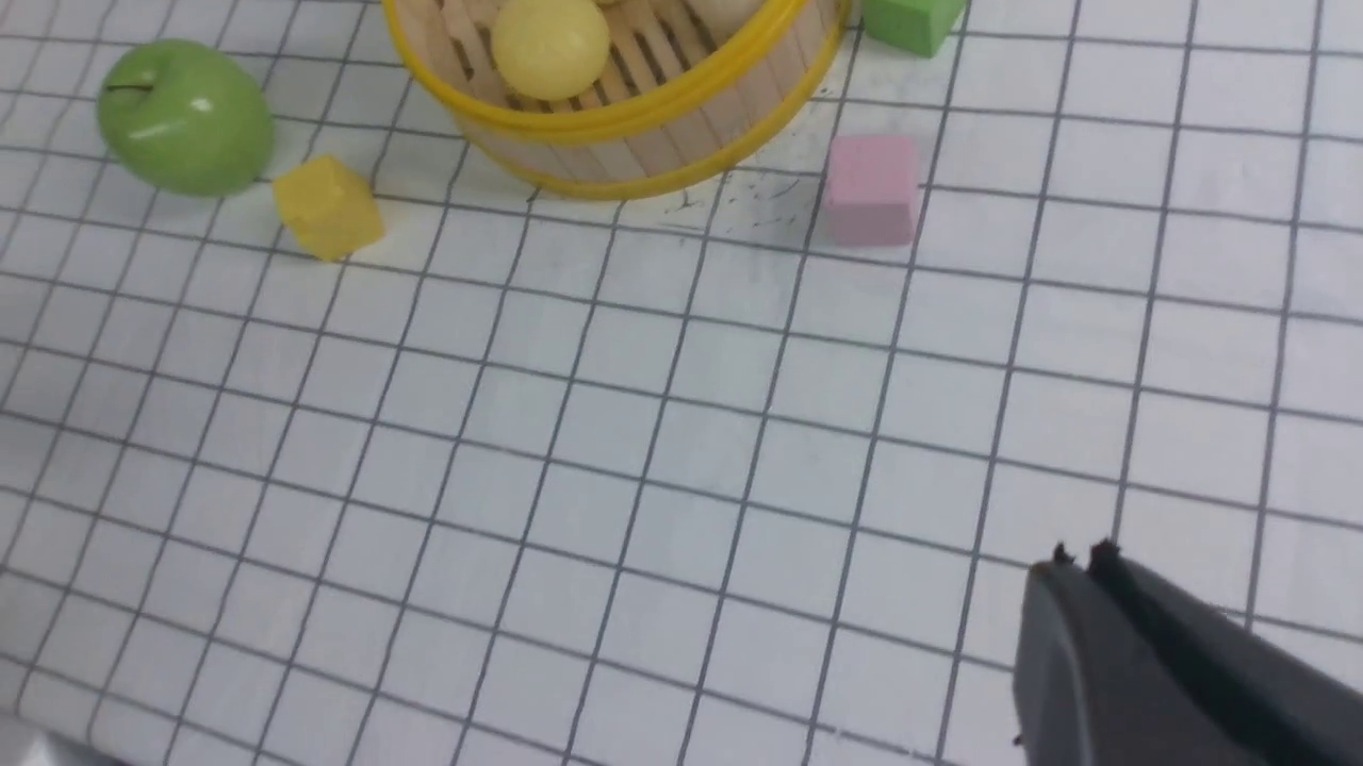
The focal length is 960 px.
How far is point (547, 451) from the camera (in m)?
0.45
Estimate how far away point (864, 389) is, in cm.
41.6
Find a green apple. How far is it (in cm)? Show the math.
Location: (186, 123)
Edges: (159, 186), (214, 50)
Span in pixels = √((214 − 159)² + (186 − 50)²) = 147 px
True span ≈ 7.8 cm
Distance = focal length × true span / span in pixels = 960 × 7.8 / 147 = 50.9 cm
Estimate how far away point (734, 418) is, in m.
0.43
